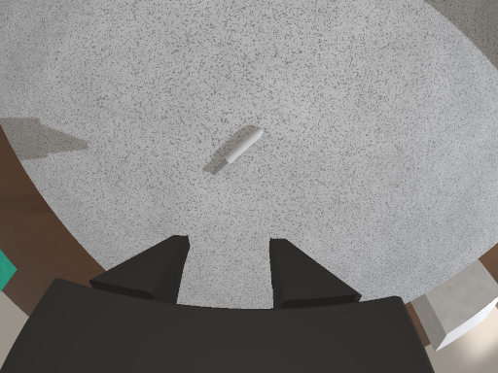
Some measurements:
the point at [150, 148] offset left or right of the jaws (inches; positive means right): -3.0
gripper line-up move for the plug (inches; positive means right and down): 0.0, -0.7
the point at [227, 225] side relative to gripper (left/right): left
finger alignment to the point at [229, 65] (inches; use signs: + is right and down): -0.2, -3.2
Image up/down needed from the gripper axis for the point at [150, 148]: up
